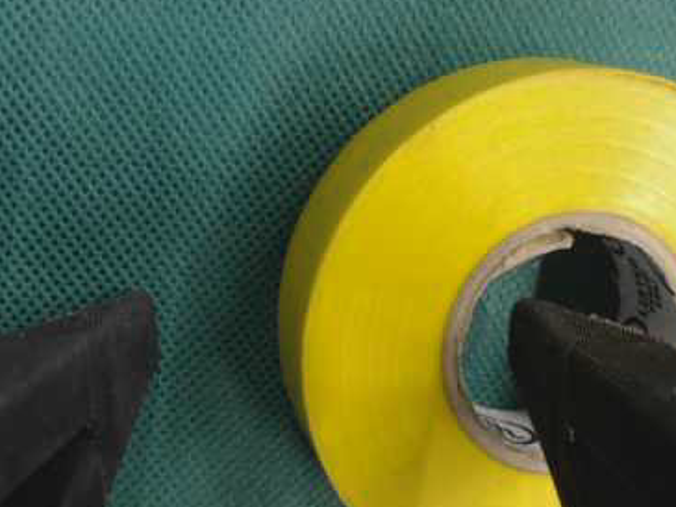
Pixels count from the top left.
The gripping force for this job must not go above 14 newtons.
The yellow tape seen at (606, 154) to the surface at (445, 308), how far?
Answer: around 28 mm
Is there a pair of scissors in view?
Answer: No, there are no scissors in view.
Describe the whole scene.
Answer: A roll of yellow tape lies on a green textured fabric surface, partly cut off by the right edge of the photo. Two dark gripper fingers reach in from the lower left and lower right, with the right one over the hole in the roll. Some printed lettering shows on the inside of the roll's core.
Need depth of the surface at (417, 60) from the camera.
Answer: around 164 mm
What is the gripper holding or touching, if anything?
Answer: The gripper does not appear to be gripping anything, as its fingers are spread apart with one side of the yellow roll between them.
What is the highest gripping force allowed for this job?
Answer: The highest gripping force allowed is 14 newtons.
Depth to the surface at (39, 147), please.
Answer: around 153 mm
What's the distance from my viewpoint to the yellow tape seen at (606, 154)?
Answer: around 149 mm
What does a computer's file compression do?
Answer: File compression makes a file take up less storage space by encoding its data more compactly.
